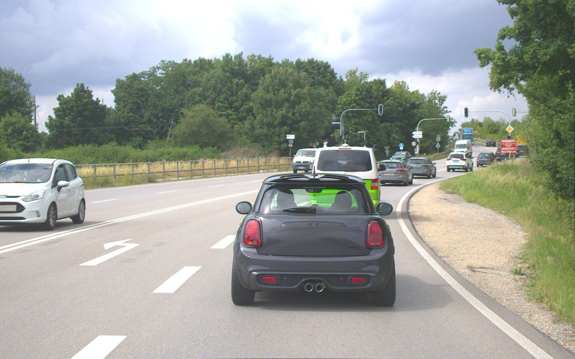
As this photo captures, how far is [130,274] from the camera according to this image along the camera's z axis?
1389 centimetres

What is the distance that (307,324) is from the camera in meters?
9.76

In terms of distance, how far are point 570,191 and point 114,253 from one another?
13.5 meters

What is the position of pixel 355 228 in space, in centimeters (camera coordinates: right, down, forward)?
(69, 52, 1015)

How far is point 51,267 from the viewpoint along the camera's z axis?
48.3 feet

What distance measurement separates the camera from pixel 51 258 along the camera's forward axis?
1590cm

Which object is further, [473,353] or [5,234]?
[5,234]

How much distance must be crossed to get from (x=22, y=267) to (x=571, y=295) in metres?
7.71

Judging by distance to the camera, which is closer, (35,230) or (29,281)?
(29,281)

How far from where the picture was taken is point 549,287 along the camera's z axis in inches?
496

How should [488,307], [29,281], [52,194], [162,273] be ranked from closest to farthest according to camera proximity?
[488,307] < [29,281] < [162,273] < [52,194]

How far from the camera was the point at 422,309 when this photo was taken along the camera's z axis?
10.9m

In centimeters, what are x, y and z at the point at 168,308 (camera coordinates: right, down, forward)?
(-123, 139, 1080)

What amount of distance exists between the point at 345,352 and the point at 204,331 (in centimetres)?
162

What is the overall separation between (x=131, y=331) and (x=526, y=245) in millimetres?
13680

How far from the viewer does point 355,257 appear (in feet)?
33.1

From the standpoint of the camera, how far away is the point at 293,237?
9.80 m

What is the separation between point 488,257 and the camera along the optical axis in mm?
17693

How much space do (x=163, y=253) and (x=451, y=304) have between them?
6946mm

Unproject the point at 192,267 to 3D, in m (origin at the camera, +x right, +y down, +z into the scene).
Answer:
(-1.35, 1.32, 14.89)

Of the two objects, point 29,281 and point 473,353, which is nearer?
point 473,353

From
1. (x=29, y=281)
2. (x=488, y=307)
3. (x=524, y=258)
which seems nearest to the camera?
(x=488, y=307)

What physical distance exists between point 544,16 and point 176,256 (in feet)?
43.6
